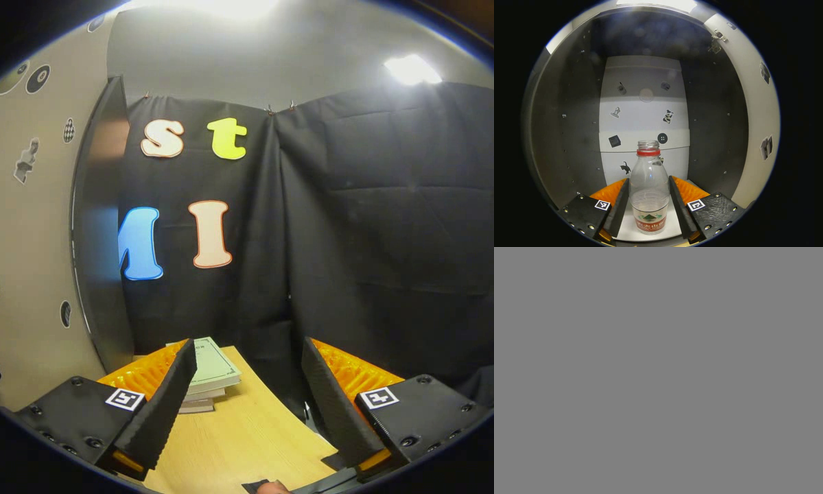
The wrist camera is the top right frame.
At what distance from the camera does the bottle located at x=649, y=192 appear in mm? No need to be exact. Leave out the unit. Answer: 114
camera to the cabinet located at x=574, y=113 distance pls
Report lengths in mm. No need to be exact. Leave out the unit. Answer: 178
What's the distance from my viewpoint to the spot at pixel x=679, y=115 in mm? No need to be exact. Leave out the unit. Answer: 428
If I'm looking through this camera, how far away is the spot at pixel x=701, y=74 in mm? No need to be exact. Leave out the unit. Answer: 316
